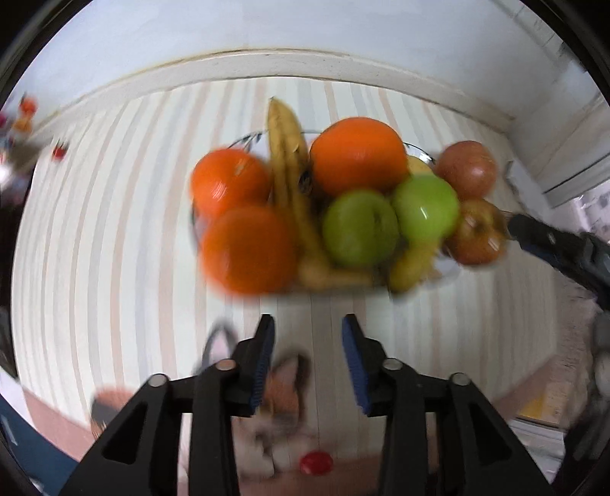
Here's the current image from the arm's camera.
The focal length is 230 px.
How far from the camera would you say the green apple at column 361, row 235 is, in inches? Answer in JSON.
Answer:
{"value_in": 5.8}
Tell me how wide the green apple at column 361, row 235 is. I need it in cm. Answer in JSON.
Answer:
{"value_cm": 5.3}
